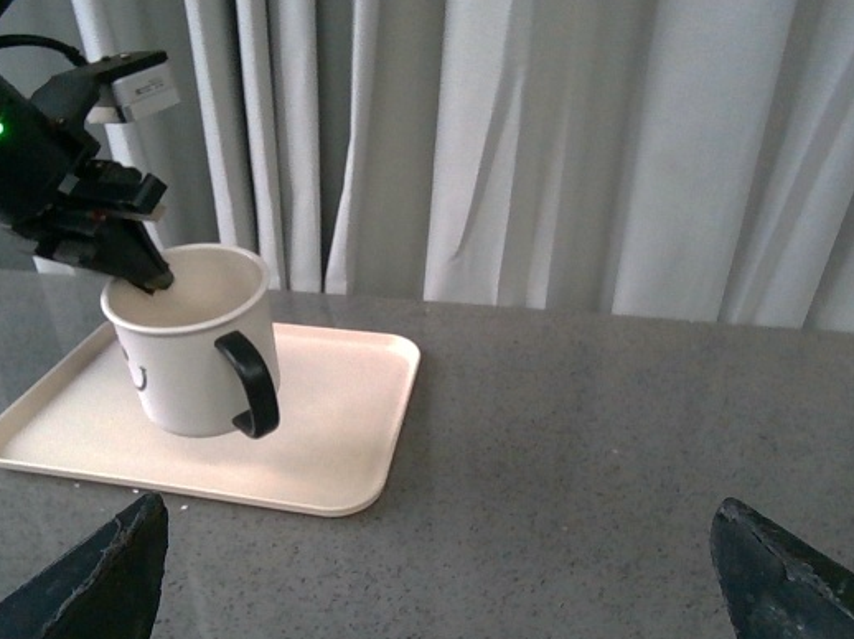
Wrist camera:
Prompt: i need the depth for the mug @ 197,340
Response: Approximately 37 cm.

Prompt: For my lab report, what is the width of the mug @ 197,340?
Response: 9 cm, roughly.

